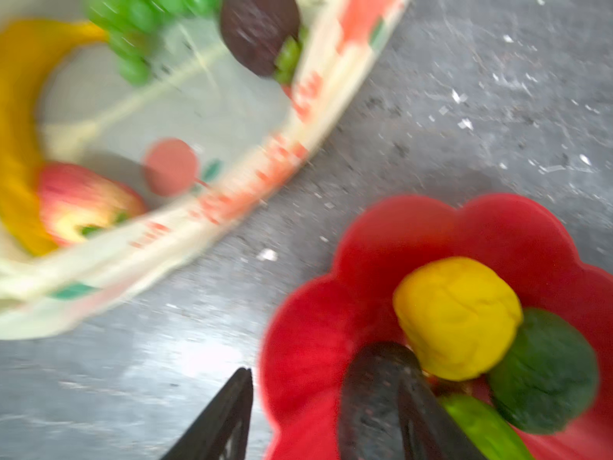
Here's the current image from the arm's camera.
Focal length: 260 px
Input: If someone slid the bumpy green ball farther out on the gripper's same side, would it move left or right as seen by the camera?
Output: Right
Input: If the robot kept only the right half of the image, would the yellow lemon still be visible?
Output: Yes
